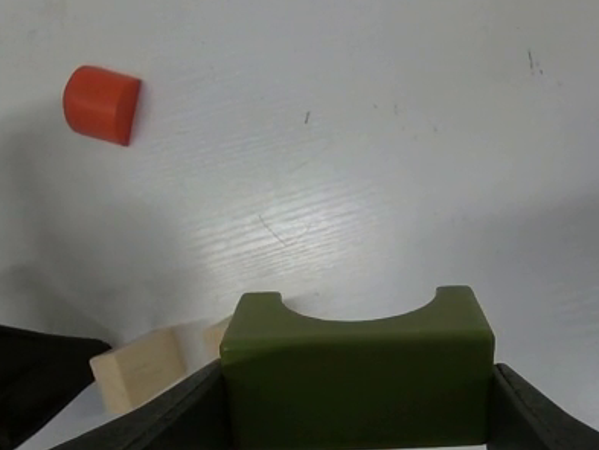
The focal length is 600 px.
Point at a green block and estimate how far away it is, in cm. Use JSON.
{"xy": [398, 380], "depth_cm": 13.2}
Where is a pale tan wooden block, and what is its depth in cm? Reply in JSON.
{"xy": [131, 372], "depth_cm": 29.1}
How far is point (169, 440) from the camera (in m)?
0.10
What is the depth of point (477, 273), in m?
0.32
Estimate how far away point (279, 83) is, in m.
0.31
